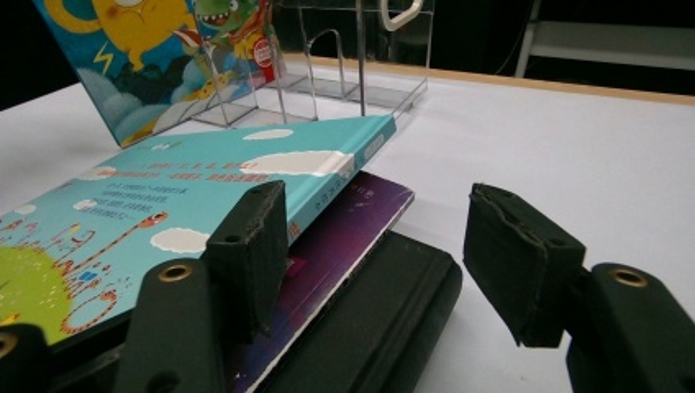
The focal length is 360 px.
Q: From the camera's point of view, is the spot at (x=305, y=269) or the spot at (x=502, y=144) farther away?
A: The spot at (x=502, y=144).
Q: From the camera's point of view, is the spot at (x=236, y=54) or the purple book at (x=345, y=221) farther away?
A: The spot at (x=236, y=54).
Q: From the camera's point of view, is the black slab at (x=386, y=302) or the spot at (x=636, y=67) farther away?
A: The spot at (x=636, y=67).
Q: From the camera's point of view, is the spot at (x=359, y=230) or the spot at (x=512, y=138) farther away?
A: The spot at (x=512, y=138).
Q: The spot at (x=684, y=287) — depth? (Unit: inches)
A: 7.3 inches.
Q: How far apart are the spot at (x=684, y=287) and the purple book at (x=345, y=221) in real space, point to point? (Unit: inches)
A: 7.2 inches.
